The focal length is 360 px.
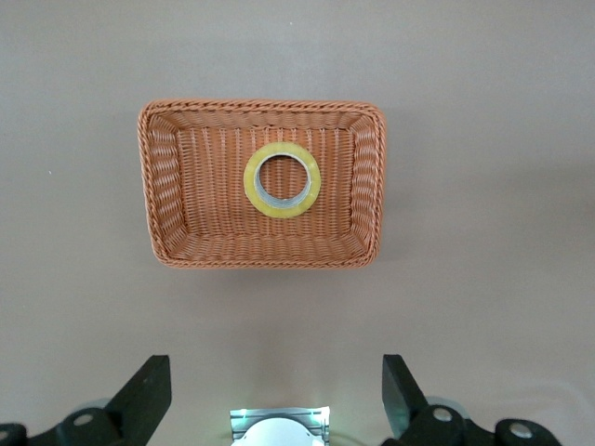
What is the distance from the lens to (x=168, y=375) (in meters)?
0.149

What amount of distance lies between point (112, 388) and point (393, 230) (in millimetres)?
595

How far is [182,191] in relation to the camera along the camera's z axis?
0.573 meters

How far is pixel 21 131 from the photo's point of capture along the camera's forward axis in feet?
1.785

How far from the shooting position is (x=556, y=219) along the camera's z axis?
2.005ft

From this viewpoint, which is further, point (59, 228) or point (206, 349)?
point (206, 349)

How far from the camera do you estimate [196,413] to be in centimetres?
69.4

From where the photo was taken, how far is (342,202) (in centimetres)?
58.8

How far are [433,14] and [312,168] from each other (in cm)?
28.6

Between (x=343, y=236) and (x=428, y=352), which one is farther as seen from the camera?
(x=428, y=352)

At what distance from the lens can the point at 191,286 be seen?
0.622 meters

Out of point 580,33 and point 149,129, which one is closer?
point 149,129

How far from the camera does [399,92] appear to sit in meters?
0.548

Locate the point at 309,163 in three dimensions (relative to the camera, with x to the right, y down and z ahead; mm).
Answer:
(13, -93, 522)

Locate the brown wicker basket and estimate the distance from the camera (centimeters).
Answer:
[168, 186], 54.7 centimeters

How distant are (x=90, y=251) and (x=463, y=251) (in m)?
0.633

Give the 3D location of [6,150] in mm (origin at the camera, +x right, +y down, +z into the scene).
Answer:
(-452, -117, 551)

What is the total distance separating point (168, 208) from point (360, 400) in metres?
0.506

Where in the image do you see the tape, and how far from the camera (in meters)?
[315,181], 0.528 meters
